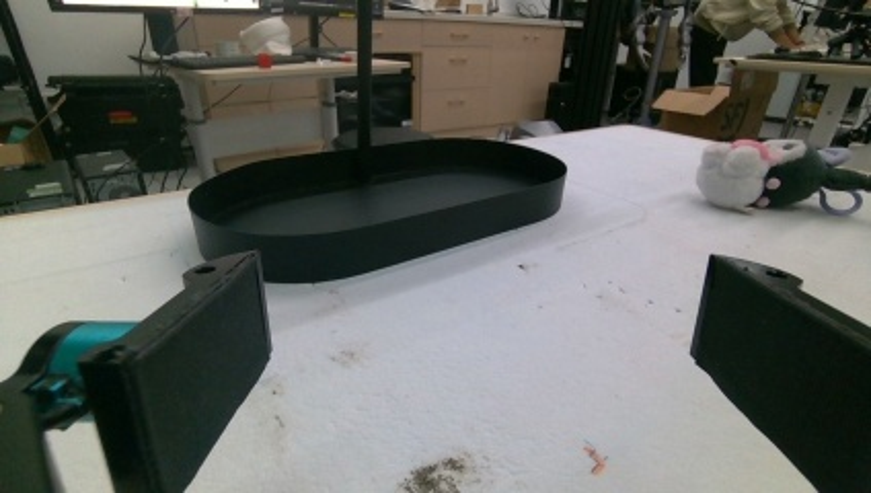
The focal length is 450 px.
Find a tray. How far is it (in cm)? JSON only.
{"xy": [344, 212], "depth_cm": 34.7}
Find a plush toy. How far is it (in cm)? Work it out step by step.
Location: (769, 173)
Edge pixels: (782, 207), (786, 139)
Size in pixels = √((786 − 782)² + (207 − 139)²) = 68 px
Actual size ≈ 5.8 cm
Distance from the camera = focal length × actual size / size in pixels = 450 × 5.8 / 68 = 38.4 cm
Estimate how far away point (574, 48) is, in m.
3.35
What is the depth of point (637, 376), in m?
0.19
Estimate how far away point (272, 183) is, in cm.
36.0
